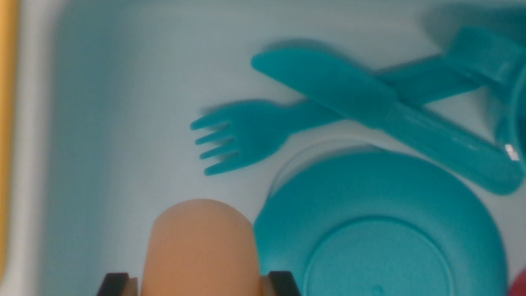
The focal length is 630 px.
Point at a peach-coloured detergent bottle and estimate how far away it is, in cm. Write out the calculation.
Location: (204, 260)
Edges: (145, 260), (257, 260)
Size in pixels = 257 - 145 = 112 px
Real size ~ 2.9 cm
Depth = focal length * real size / size in pixels = 630 * 2.9 / 112 = 16.3 cm
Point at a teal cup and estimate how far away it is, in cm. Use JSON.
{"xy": [495, 74], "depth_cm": 19.7}
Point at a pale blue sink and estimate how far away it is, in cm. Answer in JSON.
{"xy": [125, 95], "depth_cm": 23.7}
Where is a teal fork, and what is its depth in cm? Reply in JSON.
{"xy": [253, 133], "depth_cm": 23.7}
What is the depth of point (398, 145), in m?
0.24
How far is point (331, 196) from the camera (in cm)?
23.3
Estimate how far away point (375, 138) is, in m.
0.24
